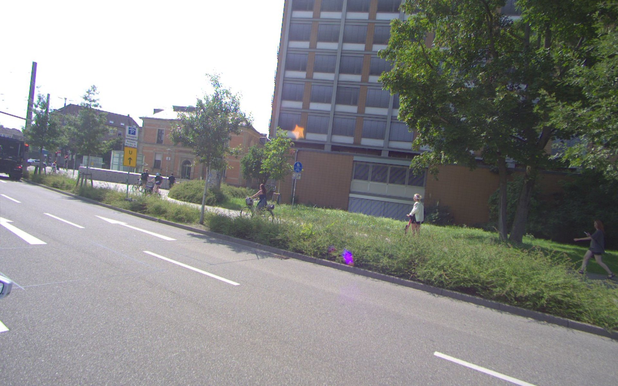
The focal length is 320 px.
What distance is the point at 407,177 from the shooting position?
25037 mm

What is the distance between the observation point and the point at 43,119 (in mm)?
25578

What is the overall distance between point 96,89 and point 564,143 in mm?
22384

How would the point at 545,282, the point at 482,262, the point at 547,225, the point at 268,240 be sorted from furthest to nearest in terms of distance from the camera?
the point at 547,225 → the point at 268,240 → the point at 482,262 → the point at 545,282

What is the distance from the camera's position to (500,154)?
1463 centimetres

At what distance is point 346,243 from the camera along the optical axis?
27.2 feet

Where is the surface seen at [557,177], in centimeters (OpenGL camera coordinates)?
(1748, 166, -2251)

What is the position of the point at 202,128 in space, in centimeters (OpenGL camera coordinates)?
(-371, 242, -1090)

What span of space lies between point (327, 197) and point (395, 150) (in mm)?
14619

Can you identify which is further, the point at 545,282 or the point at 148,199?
the point at 148,199

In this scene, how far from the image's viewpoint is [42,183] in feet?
73.3

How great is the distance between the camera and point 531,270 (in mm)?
6336

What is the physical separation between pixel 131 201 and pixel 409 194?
62.8ft

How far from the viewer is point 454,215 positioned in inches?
945

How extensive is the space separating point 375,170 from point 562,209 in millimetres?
13623

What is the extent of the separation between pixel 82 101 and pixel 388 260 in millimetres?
20025

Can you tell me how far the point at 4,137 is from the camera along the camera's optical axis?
23.9m

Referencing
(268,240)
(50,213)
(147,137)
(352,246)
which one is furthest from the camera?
(147,137)

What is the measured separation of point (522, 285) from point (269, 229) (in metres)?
6.14

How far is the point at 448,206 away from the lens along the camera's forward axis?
24054 mm

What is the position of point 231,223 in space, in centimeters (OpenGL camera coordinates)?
(-257, -68, -1031)

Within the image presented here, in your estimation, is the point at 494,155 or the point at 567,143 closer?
the point at 567,143

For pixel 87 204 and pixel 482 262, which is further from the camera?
pixel 87 204
